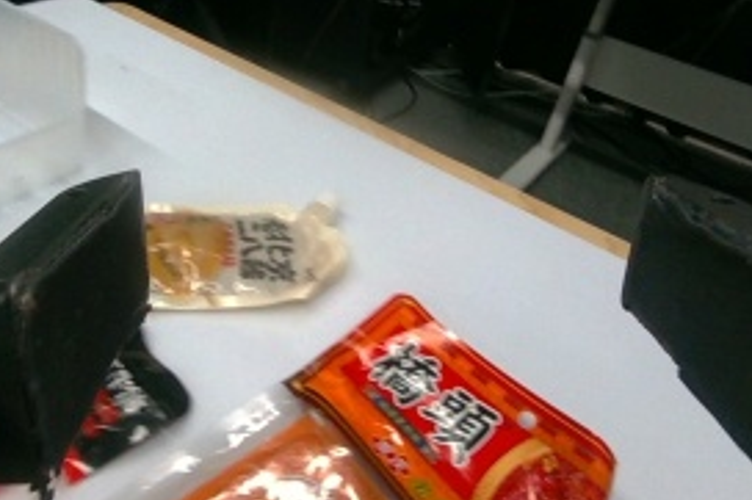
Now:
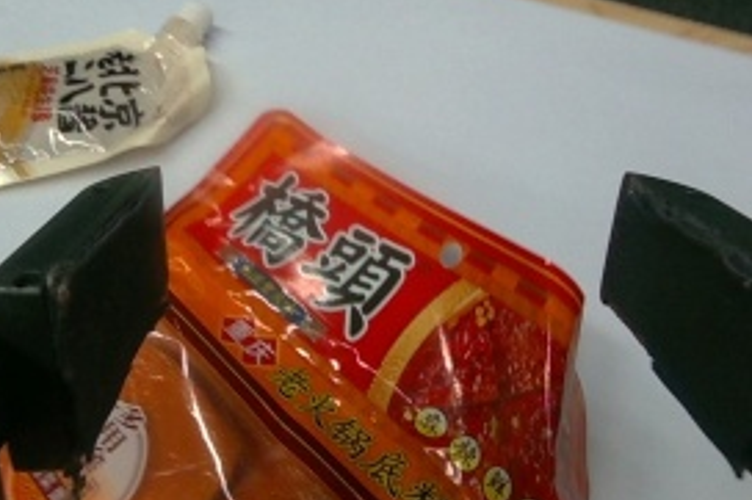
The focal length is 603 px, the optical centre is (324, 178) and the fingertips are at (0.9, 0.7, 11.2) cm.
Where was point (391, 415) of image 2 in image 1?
out of view
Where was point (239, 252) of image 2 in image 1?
[378, 392]
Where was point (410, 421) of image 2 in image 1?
out of view
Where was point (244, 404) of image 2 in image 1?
[391, 497]
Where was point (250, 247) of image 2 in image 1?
[385, 389]
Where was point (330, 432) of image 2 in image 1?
out of view
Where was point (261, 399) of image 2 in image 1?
[404, 496]
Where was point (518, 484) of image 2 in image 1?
out of view
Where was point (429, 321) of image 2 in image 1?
[510, 463]
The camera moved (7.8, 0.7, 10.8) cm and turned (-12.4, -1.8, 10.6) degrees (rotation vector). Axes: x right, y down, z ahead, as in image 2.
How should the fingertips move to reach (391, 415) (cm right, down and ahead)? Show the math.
Match in image 1: out of view, so can't triangulate
Estimated depth ≈ 16.1 cm
Right of the camera = (x − centre x) × depth ÷ focal length = (391 − 324) × 16.1 ÷ 603 = 1.8 cm
Down from the camera = (y − centre y) × depth ÷ focal length = (415 − 178) × 16.1 ÷ 603 = 6.3 cm
From the fingertips = (right, down, depth) − fingertips = (1.8, 6.3, 16.1) − (0.9, 0.7, 11.2) = (0.9, 5.6, 4.9) cm
Between the fingers? no
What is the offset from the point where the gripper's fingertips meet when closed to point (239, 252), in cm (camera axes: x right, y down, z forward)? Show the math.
Match in image 1: (378, 392)
Lens distortion: small
With the camera's turn undone = (378, 392) rotated by (12.4, 1.8, -10.6) degrees = (419, 240)
Disparity in x = 419 − 239 = 180 px
Pixels from centre = 419 − 324 = 95 px
Depth = (focal length × move right − pixels from centre × move ahead) ÷ disparity = (603 × 7.8 − 95 × 10.8) ÷ 180 = (4703.4 − 1026) ÷ 180 = 3677.4 ÷ 180 = 20.4 cm
Right of the camera = (x − centre x) × depth ÷ focal length = (239 − 324) × 20.4 ÷ 603 = -2.9 cm
Down from the camera = (y − centre y) × depth ÷ focal length = (252 − 178) × 20.4 ÷ 603 = 2.5 cm
From the fingertips = (right, down, depth) − fingertips = (-2.9, 2.5, 20.4) − (0.9, 0.7, 11.2) = (-3.8, 1.8, 9.2) cm
Between the fingers? no
